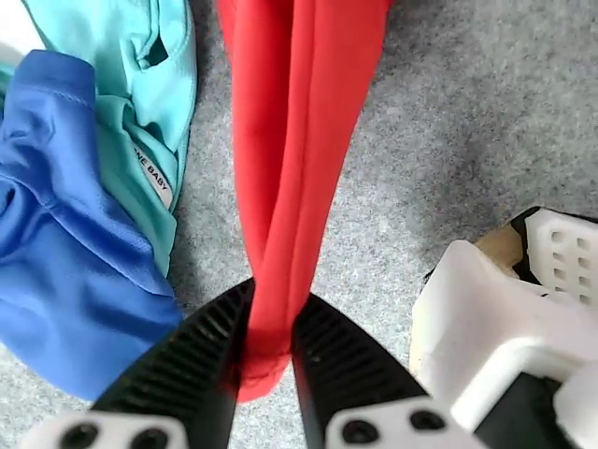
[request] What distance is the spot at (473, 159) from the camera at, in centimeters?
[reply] 18.8 centimeters or so.
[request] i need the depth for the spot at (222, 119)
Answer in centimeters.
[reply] 20.5 centimeters.
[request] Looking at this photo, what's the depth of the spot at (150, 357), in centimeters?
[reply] Its depth is about 9.4 centimeters.
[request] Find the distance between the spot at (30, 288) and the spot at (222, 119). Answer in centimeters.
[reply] Roughly 11.1 centimeters in a straight line.
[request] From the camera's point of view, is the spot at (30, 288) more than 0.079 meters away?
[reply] yes
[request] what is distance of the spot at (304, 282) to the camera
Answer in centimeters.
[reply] The camera is 11.3 centimeters from the spot at (304, 282).
